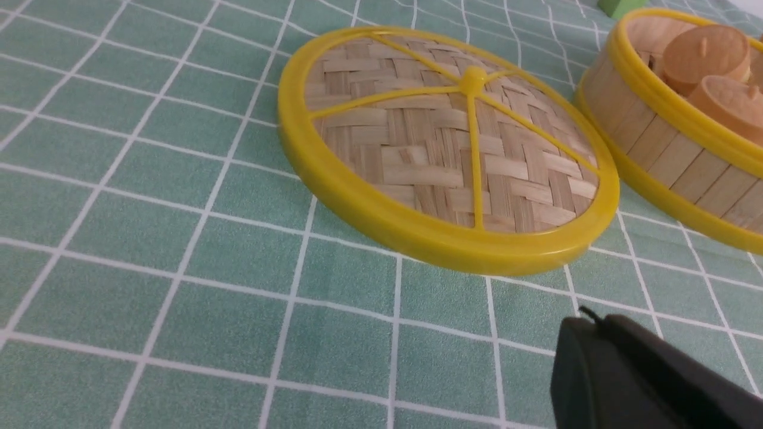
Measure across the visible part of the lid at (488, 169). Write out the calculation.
True size ≈ 20.6 cm
Endpoints: (279, 90), (613, 216)
Apparent size = √((613 - 279)² + (216 - 90)²) = 357 px
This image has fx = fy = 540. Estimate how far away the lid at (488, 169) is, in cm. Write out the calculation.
Depth = focal length · true size / apparent size = 540 · 20.6 / 357 = 31.2 cm
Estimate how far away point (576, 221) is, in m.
0.298
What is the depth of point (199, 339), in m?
0.211
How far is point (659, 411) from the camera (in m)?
0.084
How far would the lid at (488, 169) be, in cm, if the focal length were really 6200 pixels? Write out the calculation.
Depth = focal length · true size / apparent size = 6200 · 20.6 / 357 = 357.8 cm
